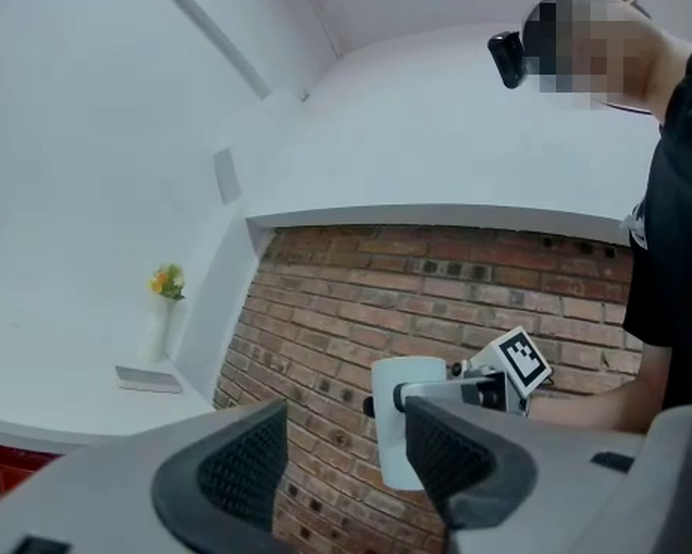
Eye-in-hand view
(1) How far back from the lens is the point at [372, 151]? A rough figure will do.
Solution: About 69 cm.
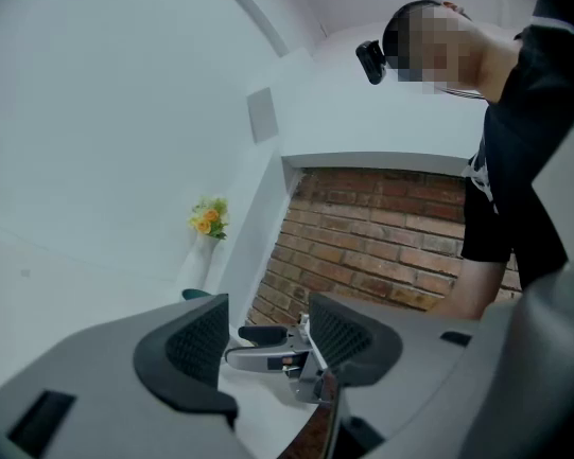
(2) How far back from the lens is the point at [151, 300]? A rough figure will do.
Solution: About 38 cm.
